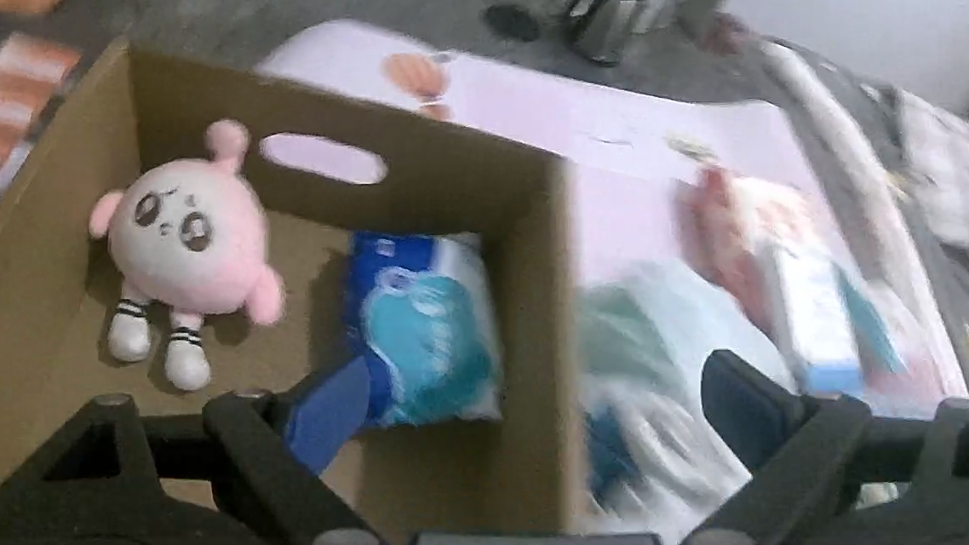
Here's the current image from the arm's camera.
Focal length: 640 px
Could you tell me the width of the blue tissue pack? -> 0.086m
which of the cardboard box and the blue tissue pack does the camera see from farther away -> The blue tissue pack
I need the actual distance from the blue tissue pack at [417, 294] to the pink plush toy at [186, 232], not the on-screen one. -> 0.137m
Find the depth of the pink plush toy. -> 0.307m
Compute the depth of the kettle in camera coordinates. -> 1.561m
